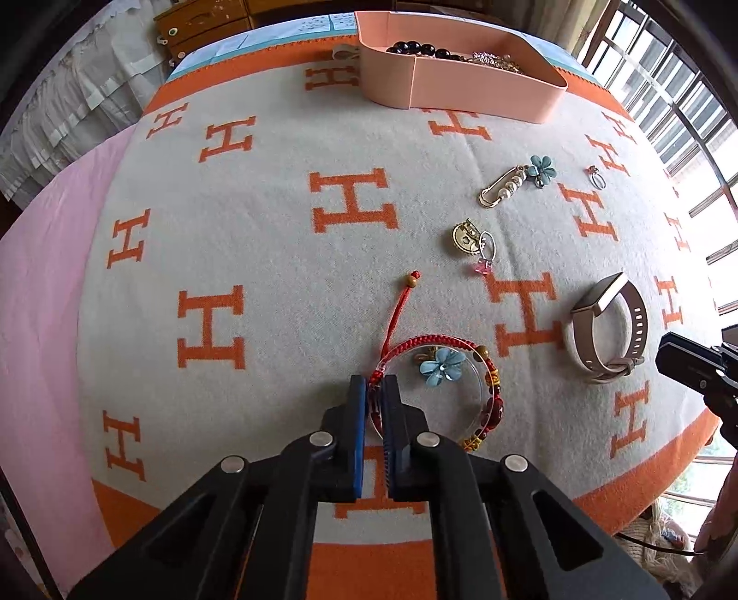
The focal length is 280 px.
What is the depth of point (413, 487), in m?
0.065
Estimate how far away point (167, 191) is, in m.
0.161
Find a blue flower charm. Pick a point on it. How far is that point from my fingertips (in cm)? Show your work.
Where the fingertips would meet: at (366, 387), depth ≈ 13.1 cm
Blue flower charm: at (439, 369), depth ≈ 12.5 cm
Forward = object depth - fingertip depth = 12.5 - 13.1 = -0.6 cm
Right of the fingertips ≈ 3.3 cm
Down from the fingertips ≈ -0.9 cm
Distance = sqrt(forward^2 + right^2 + down^2) = sqrt((-0.6)^2 + 3.3^2 + (-0.9)^2) = 3.5 cm
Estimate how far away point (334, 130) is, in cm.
16.6
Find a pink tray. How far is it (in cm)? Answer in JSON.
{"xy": [393, 80], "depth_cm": 14.7}
